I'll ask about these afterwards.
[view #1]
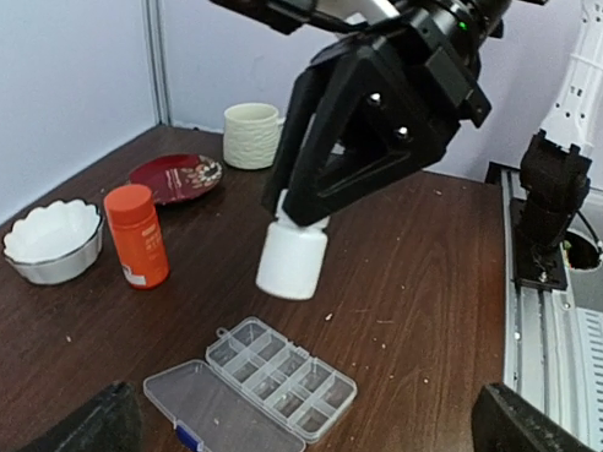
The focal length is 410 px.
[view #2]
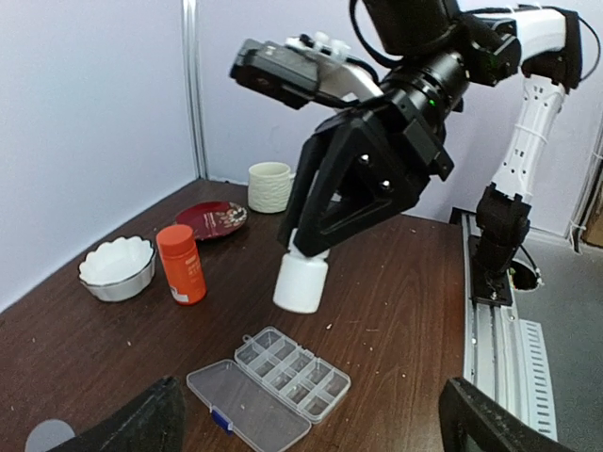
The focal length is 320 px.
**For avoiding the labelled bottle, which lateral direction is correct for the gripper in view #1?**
Right.

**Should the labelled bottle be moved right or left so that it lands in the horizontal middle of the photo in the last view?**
Right.

